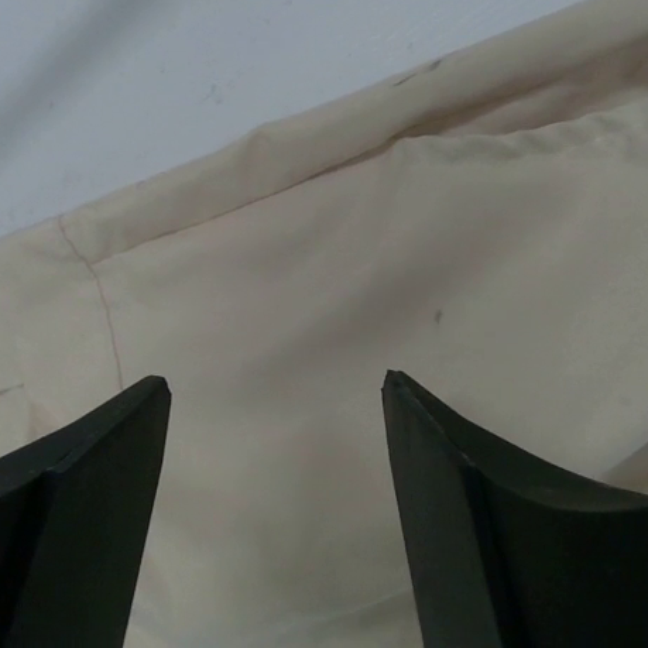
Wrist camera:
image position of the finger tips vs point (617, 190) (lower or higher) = Lower.
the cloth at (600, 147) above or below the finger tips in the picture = Above.
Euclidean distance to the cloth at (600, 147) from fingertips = 5 in.
